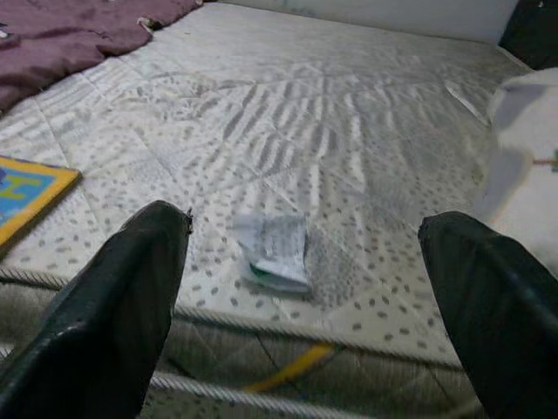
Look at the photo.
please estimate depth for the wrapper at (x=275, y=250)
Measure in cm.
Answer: 34.1 cm
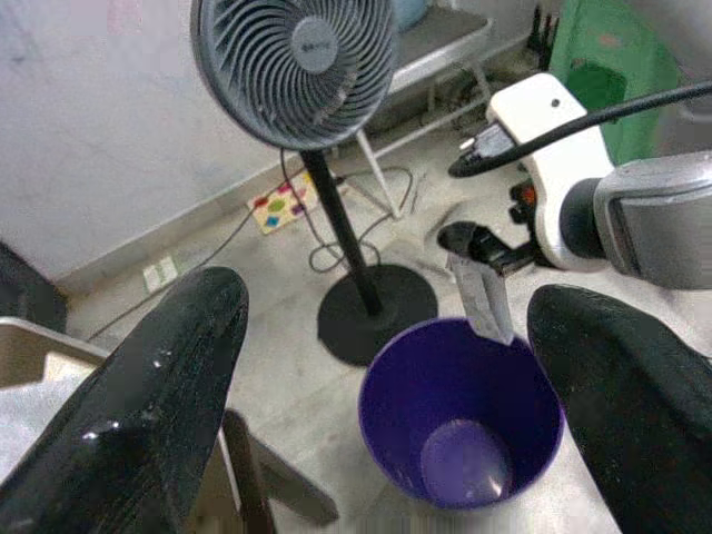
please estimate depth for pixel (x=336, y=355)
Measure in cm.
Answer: 101.2 cm
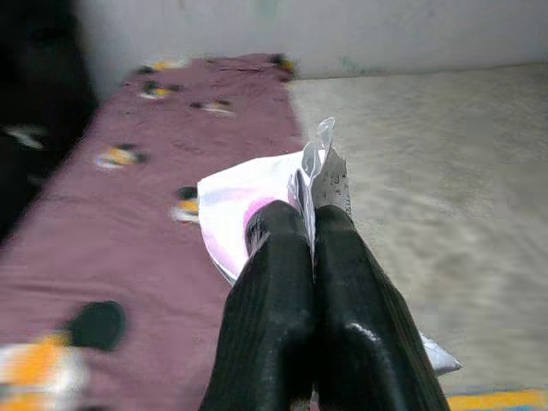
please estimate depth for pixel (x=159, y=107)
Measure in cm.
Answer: 105.3 cm
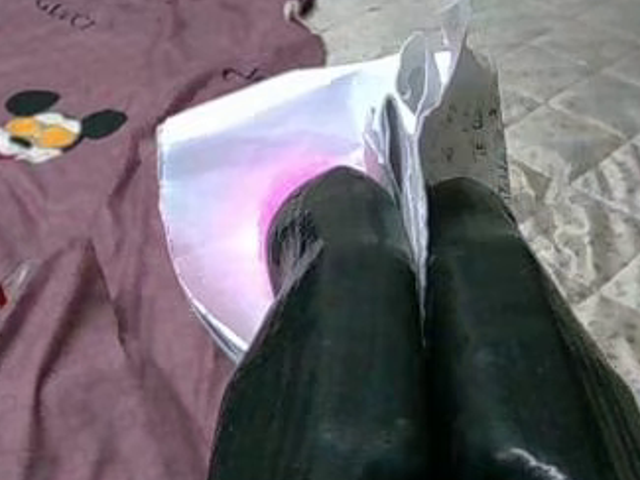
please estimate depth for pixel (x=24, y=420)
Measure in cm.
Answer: 45.6 cm
